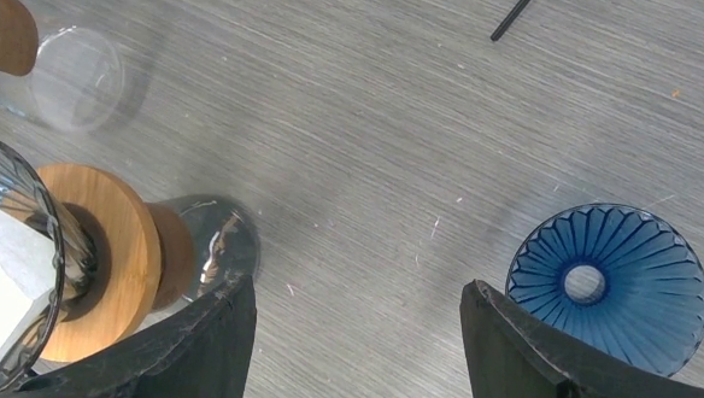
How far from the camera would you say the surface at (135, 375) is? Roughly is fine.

8 centimetres, roughly.

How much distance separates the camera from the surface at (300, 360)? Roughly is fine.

Maybe 38 centimetres.

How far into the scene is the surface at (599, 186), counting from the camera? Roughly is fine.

The surface at (599, 186) sits about 33 centimetres away.

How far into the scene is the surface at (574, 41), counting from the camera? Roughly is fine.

34 centimetres from the camera.

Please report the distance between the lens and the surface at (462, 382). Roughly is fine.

Somewhere near 34 centimetres.

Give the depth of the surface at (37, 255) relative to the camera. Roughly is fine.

About 19 centimetres from the camera.

